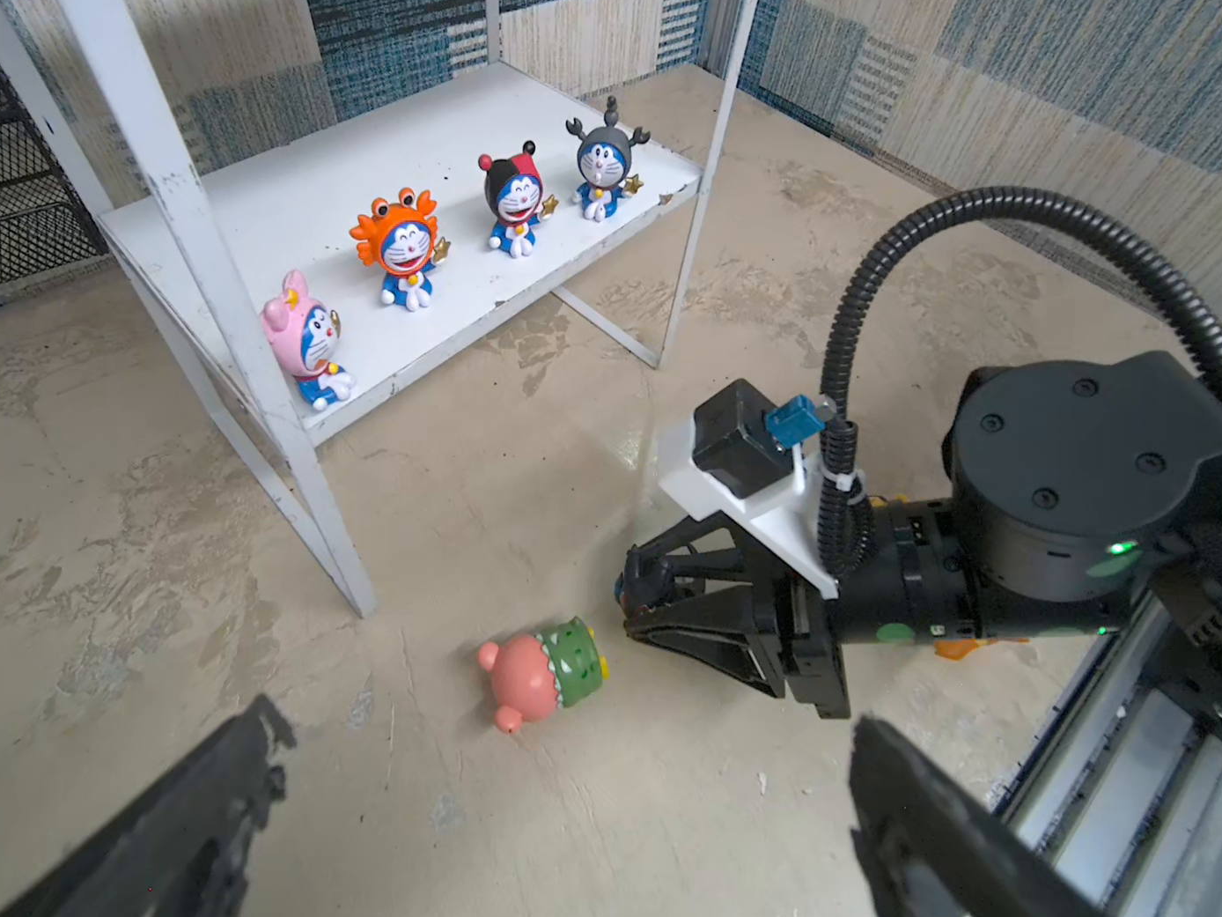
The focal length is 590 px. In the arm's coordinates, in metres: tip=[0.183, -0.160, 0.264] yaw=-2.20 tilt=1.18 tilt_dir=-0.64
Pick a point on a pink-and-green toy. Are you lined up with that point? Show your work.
Pink-and-green toy: at (544, 674)
Where the gripper would land, going straight down: (543, 897)
Error right in the image ≈ 0.000 m
Error up in the image ≈ 0.084 m
Image right, in the arm's axes = (cos(yaw), sin(yaw)) = (cos(-2.20), sin(-2.20)) = (-0.589, -0.808)
Image up, in the arm's axes = (-sin(yaw), cos(yaw)) = (0.808, -0.589)
Move = error right · image right + error up · image up = 0.000 · (-0.589, -0.808) + 0.084 · (0.808, -0.589) = (0.068, -0.049) m
Goal = tip + move = (0.183, -0.160) + (0.068, -0.049) = (0.251, -0.209) m
Length of the move = √(0.068² + (-0.049)²) = 0.084 m
Lined up (within 0.02 m)? 0.084 ≥ 0.02, so no
